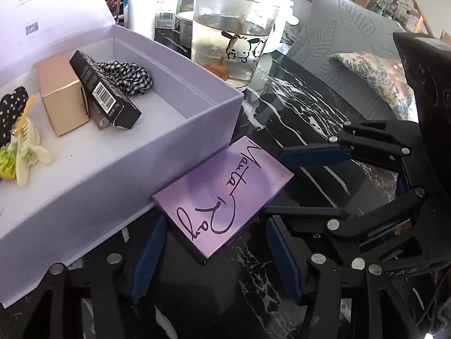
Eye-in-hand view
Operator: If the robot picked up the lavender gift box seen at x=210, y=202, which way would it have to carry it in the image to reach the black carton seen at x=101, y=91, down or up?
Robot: Up.
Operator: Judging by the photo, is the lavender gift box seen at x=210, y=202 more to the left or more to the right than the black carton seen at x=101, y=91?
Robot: Right.
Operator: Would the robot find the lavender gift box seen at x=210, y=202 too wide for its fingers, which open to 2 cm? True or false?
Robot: True.
